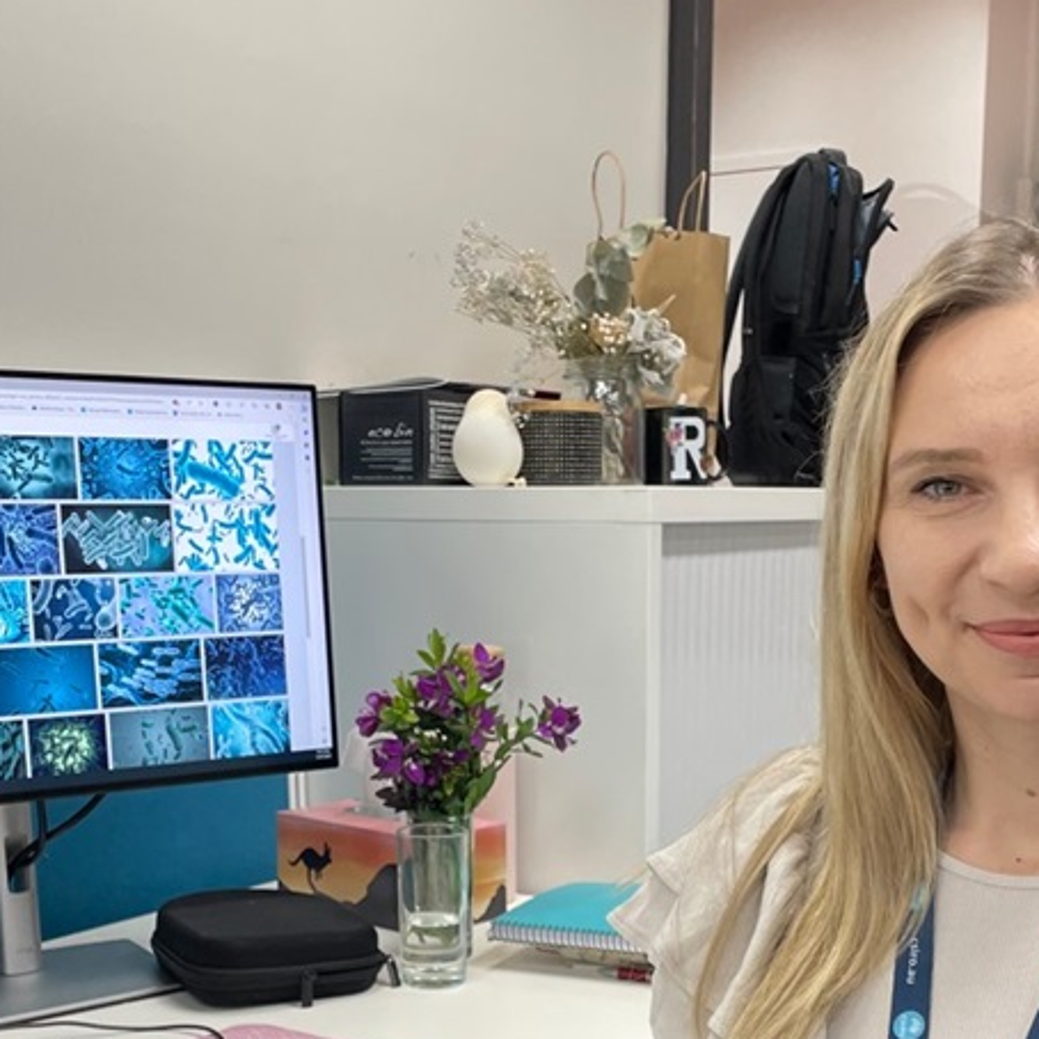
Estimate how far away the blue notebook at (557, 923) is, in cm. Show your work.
Edges: (489, 926), (643, 957)
Actual size ≈ 15.4 cm
Size in the image = √((643 − 489)² + (957 − 926)²) = 157 px
Focal length ≈ 1770 px
Distance from the camera = focal length × actual size / size in the image = 1770 × 15.4 / 157 = 173.6 cm
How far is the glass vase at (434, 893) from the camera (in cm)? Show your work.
Edges: (433, 821), (433, 989)
Actual size ≈ 16.2 cm
Size in the image = 989 − 821 = 168 px
Distance from the camera = focal length × actual size / size in the image = 1770 × 16.2 / 168 = 170.7 cm
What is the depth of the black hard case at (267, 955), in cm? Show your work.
Edges: (152, 952), (379, 940)
Actual size ≈ 20.8 cm
Size in the image = √((379 − 152)² + (952 − 940)²) = 227 px
Distance from the camera = focal length × actual size / size in the image = 1770 × 20.8 / 227 = 162.2 cm
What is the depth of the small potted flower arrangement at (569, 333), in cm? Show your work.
Edges: (627, 224), (627, 480)
Actual size ≈ 32.5 cm
Size in the image = 480 − 224 = 256 px
Distance from the camera = focal length × actual size / size in the image = 1770 × 32.5 / 256 = 224.7 cm
